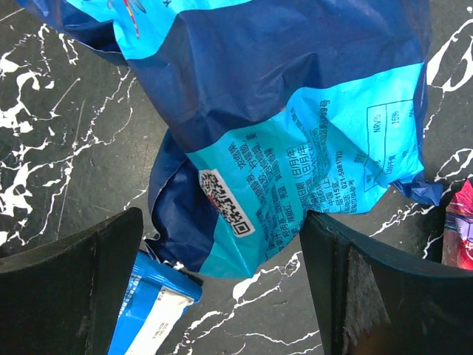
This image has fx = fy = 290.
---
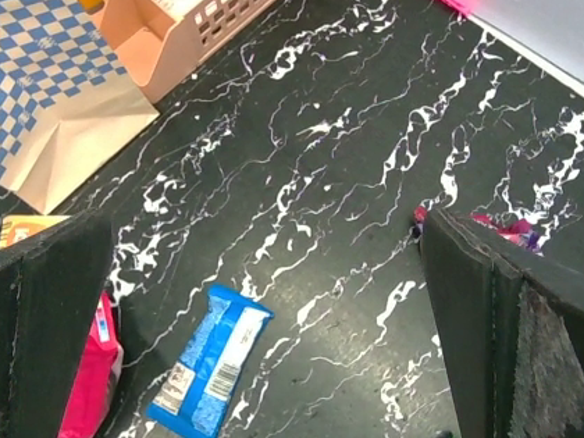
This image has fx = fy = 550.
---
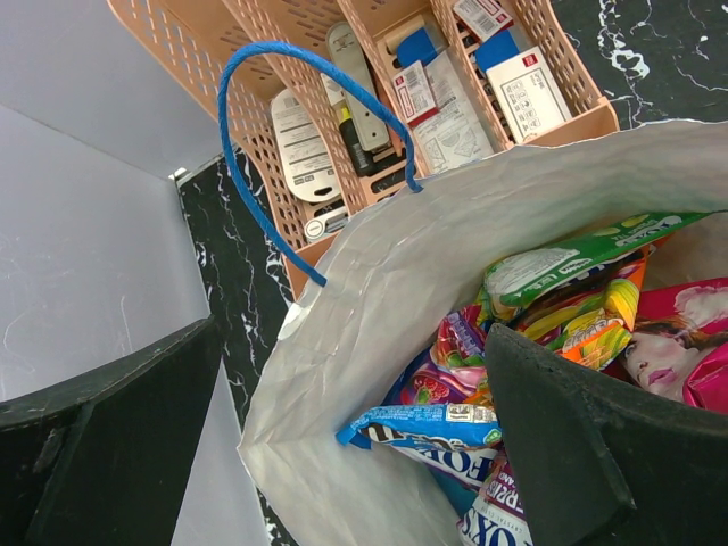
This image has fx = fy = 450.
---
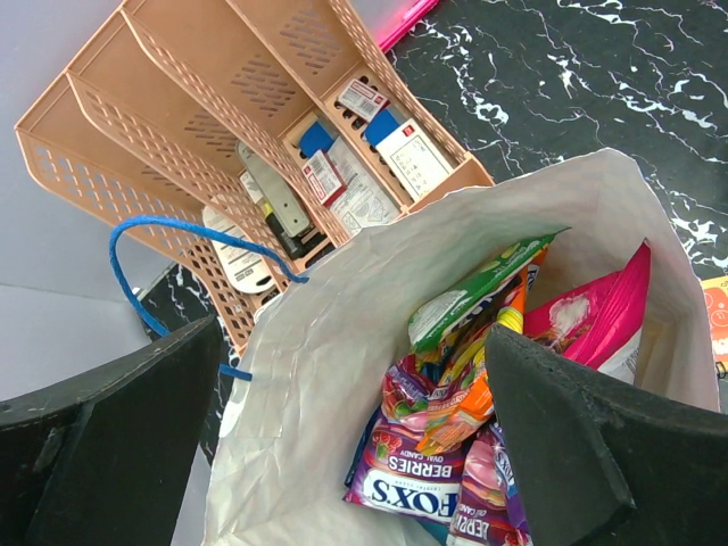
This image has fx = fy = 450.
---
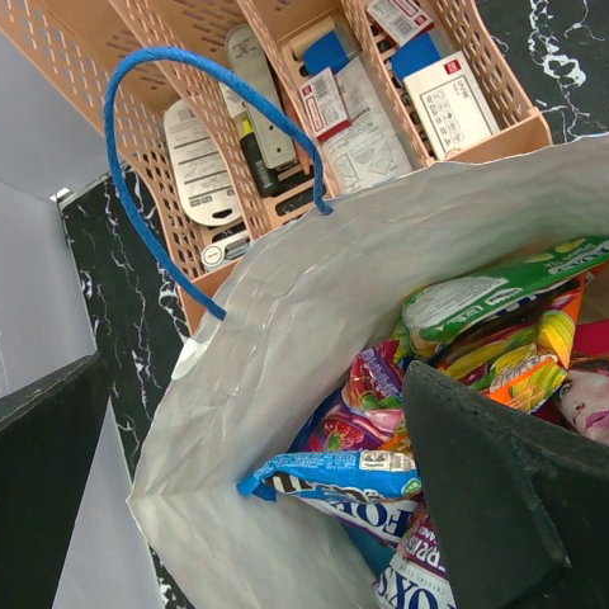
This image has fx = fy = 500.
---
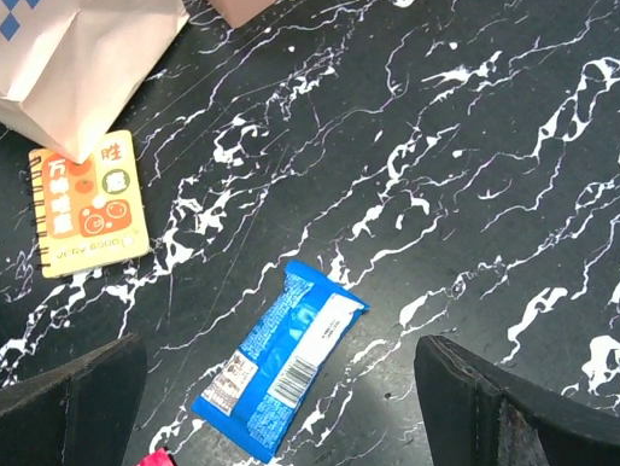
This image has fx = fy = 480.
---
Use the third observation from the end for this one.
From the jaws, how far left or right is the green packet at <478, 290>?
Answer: Right by 3.5 inches
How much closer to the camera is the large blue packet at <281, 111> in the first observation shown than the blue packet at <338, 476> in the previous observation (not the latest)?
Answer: 8.5 inches
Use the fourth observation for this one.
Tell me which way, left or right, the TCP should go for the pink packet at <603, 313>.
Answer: Right
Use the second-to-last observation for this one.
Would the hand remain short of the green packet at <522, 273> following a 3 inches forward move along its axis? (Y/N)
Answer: Y
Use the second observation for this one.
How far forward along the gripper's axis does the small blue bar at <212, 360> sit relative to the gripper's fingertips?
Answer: 3.3 inches
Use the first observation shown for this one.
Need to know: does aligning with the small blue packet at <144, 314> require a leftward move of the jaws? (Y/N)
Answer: Y
